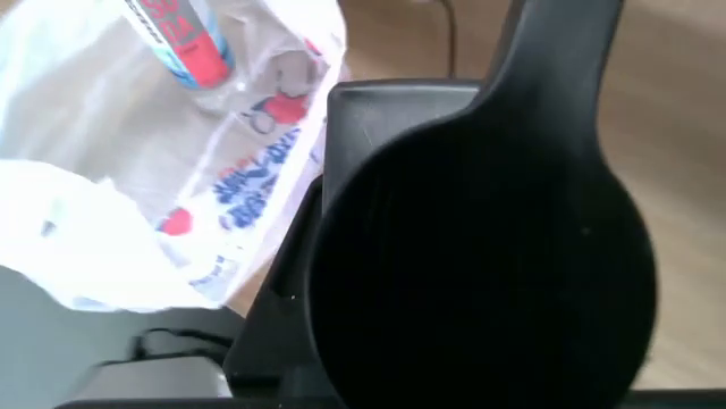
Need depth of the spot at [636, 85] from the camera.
14.2 in

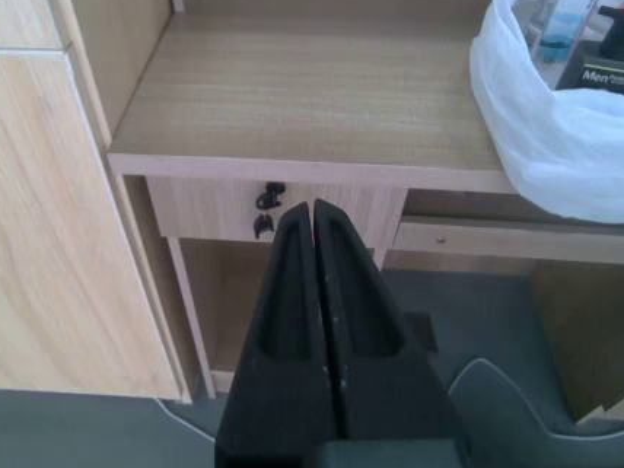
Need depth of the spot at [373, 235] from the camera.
23.1 in

